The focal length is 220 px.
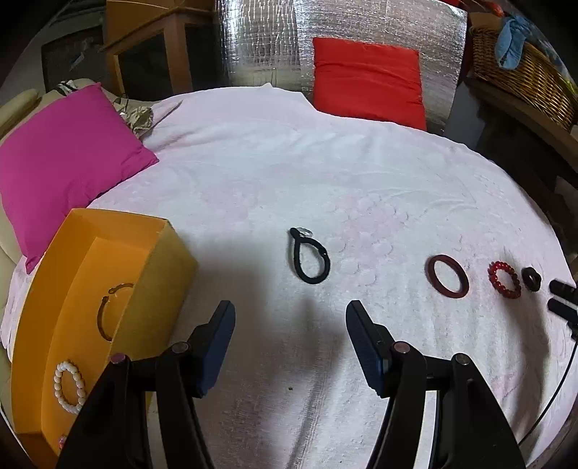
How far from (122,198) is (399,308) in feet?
1.40

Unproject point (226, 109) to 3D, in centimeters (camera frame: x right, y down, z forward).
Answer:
(-15.0, -33.6, 44.7)

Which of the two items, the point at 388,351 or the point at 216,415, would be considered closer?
the point at 388,351

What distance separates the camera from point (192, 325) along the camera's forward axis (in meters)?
0.17

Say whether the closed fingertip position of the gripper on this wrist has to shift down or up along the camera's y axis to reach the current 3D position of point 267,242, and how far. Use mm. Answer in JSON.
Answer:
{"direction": "up", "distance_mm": 40}

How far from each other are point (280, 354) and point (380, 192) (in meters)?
0.23

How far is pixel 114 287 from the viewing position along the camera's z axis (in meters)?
0.17

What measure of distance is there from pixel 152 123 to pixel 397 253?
1.945ft

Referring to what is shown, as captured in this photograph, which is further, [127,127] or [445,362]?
[127,127]

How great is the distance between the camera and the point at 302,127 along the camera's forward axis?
439mm

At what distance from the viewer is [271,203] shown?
0.26 m

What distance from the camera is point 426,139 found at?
0.44 meters

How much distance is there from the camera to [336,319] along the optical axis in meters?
0.17

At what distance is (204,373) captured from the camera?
67mm

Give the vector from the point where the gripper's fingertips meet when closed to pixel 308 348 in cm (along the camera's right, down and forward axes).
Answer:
(1.5, 4.2, 2.6)

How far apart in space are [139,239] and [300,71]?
0.89 m

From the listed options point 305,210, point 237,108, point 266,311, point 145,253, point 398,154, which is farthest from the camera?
point 237,108

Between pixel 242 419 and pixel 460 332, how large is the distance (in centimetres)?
19.7

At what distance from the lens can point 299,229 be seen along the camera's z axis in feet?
0.76

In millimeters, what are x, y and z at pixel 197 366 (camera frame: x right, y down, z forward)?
(-33, 43, 68)

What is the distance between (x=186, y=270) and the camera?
17.7 cm

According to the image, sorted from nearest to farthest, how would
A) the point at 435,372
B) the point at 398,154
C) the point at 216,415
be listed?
the point at 435,372 < the point at 216,415 < the point at 398,154

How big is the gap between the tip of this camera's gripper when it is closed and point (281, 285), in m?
0.06

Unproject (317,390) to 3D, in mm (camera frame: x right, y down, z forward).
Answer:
(21, 102, 135)

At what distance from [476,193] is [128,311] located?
49.4 cm

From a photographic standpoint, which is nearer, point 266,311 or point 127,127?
point 266,311

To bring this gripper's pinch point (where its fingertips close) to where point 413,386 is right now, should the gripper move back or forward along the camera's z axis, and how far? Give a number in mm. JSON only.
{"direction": "back", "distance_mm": 77}
